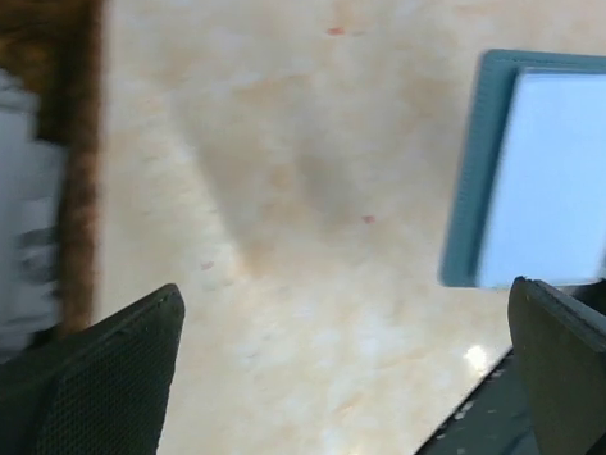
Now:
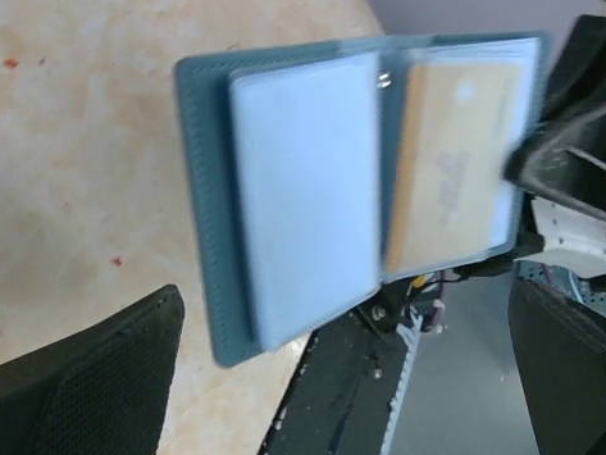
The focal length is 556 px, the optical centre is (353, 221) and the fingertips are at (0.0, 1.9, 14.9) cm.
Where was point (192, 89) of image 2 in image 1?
[489, 74]
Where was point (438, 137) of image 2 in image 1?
out of view
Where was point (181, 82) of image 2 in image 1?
[484, 66]
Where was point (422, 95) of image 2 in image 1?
out of view
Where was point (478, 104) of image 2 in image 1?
out of view
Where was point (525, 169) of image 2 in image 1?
out of view
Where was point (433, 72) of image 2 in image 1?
out of view
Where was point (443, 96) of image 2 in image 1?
out of view
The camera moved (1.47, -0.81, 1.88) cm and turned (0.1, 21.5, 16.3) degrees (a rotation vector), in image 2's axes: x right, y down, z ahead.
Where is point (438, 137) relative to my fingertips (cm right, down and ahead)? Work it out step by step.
Same point in image 1: out of view, so can't triangulate
Depth by eye ≈ 20.9 cm
Right of the camera = (x - centre x) · depth / focal length = (438 - 353) · 20.9 / 556 = 3.2 cm
Down from the camera = (y - centre y) · depth / focal length = (137 - 221) · 20.9 / 556 = -3.2 cm
Offset = (right, down, depth) - fingertips = (3.2, -3.2, 20.9) - (0.0, 1.9, 14.9) = (3.2, -5.1, 6.0) cm
If I closed now, would that point be between the fingertips? no
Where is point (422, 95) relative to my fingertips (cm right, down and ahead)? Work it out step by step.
Same point in image 1: out of view, so can't triangulate
Depth by eye ≈ 19.7 cm
Right of the camera = (x - centre x) · depth / focal length = (422 - 353) · 19.7 / 556 = 2.4 cm
Down from the camera = (y - centre y) · depth / focal length = (95 - 221) · 19.7 / 556 = -4.5 cm
Offset = (right, down, depth) - fingertips = (2.4, -4.5, 19.7) - (0.0, 1.9, 14.9) = (2.4, -6.4, 4.8) cm
If I closed now, would that point be between the fingertips? no
